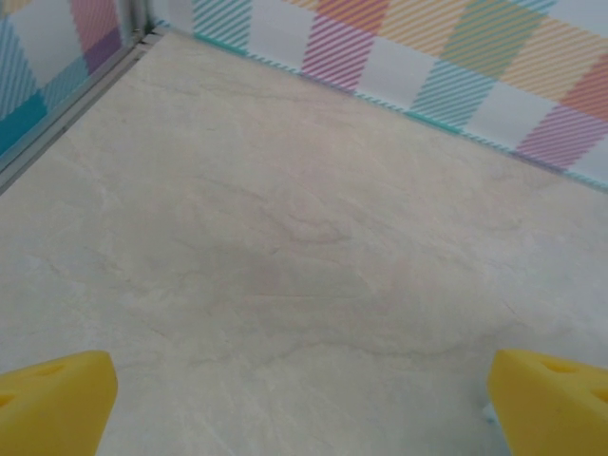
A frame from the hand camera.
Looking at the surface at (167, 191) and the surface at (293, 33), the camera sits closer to the surface at (167, 191).
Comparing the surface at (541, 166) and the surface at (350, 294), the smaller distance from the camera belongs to the surface at (350, 294).
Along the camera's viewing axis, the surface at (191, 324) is 317 mm out.
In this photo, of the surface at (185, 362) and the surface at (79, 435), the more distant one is the surface at (185, 362).
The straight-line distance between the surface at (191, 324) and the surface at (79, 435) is 243 mm.
